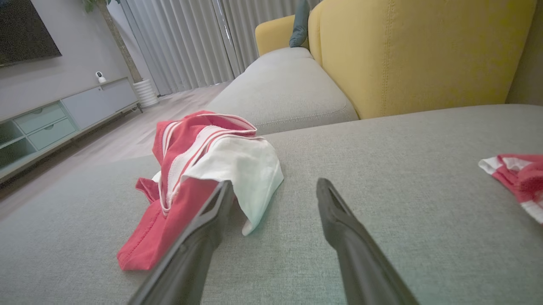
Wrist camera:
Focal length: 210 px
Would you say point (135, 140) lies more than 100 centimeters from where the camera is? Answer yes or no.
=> Yes.
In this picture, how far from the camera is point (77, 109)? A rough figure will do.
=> That's 202 centimeters.
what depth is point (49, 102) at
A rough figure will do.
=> 176 centimeters from the camera.
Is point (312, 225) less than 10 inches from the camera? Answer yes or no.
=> Yes.
